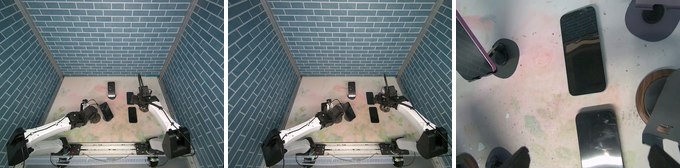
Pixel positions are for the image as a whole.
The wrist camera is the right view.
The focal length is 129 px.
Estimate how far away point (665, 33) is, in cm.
21.0
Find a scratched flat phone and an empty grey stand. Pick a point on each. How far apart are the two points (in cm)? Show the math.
Scratched flat phone: pixel (600, 147), depth ≈ 21.7 cm
Empty grey stand: pixel (655, 23), depth ≈ 21.4 cm
Offset across the image ≈ 21.2 cm
Depth offset = 21.7 - 21.4 = 0.3 cm
Total distance = √(offset across the image² + depth offset²) = √(21.2² + 0.3²) = 21.2 cm
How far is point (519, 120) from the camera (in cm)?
27.2
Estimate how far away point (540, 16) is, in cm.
27.3
